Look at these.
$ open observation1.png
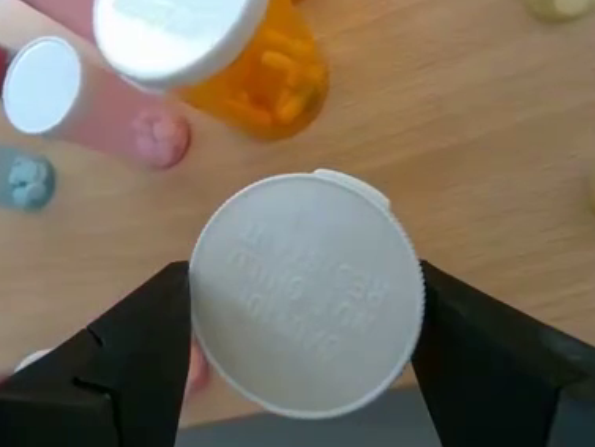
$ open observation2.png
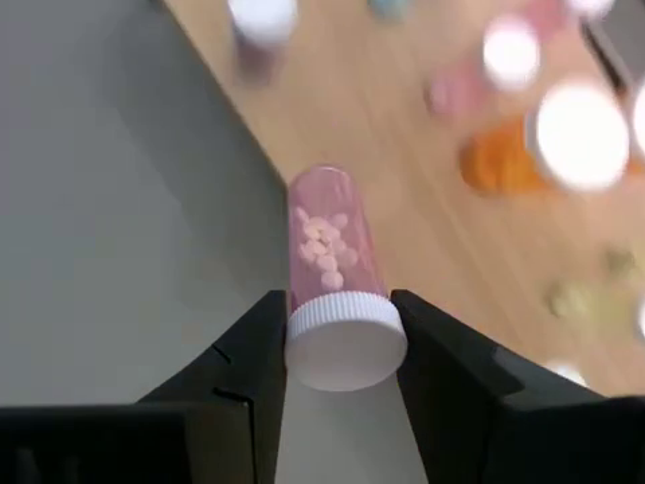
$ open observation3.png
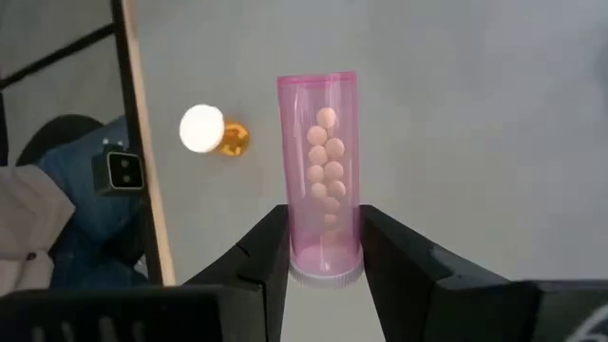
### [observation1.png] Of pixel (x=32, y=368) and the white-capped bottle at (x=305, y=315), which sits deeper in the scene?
The white-capped bottle at (x=305, y=315) is more distant.

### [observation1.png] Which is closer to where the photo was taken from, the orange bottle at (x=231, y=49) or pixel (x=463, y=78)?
It looks like the orange bottle at (x=231, y=49) is nearer.

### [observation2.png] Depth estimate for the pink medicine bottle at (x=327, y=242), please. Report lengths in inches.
It's roughly 4.4 in from the lens.

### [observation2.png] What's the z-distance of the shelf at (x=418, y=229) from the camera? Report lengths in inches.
The camera is 9.4 in from the shelf at (x=418, y=229).

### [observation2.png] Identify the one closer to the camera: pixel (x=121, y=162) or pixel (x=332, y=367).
The closer one is pixel (x=332, y=367).

